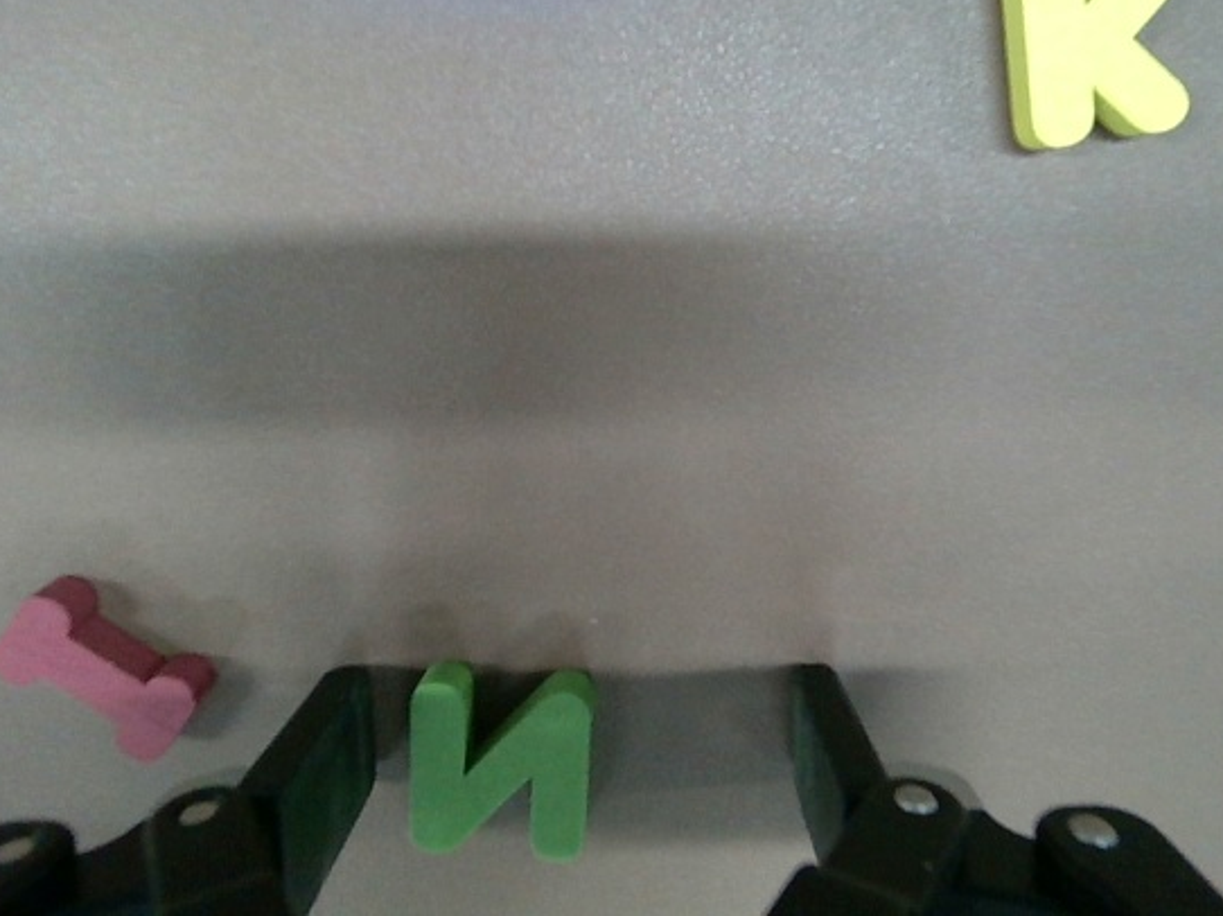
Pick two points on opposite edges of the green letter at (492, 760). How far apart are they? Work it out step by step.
True span ≈ 2.9 cm
Opposite edges: (412, 755), (587, 767)
Span in the image = √((587 - 412)² + (767 - 755)²) = 175 px
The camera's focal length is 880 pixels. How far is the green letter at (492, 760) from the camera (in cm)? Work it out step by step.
Distance = focal length × true span / span in the image = 880 × 2.9 / 175 = 14.6 cm
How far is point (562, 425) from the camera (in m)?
0.139
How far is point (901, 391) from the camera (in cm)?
13.7
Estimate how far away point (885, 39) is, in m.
0.127
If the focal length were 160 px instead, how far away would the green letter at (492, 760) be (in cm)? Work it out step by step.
Distance = focal length × true span / span in the image = 160 × 2.9 / 175 = 2.7 cm
